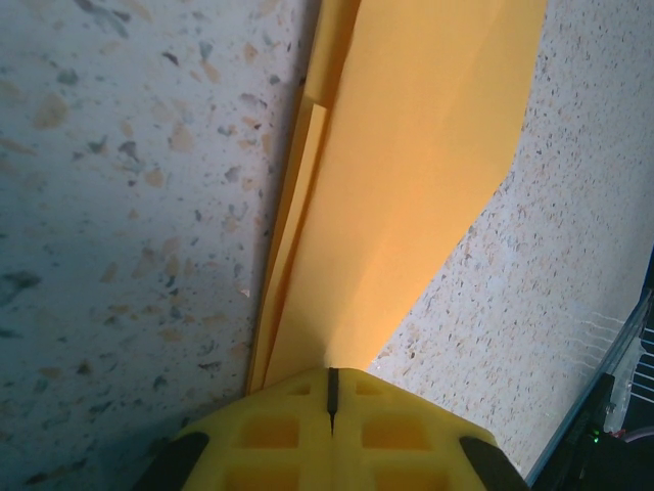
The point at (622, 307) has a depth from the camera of 39.8 cm.
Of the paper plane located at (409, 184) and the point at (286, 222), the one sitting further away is the paper plane located at (409, 184).
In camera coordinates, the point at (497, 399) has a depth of 18.8 cm.
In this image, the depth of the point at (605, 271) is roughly 29.8 cm.
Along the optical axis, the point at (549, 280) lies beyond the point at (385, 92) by 12.1 cm.
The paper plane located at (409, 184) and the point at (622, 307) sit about 41.9 cm from each other.
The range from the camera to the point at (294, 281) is 7.7 cm.
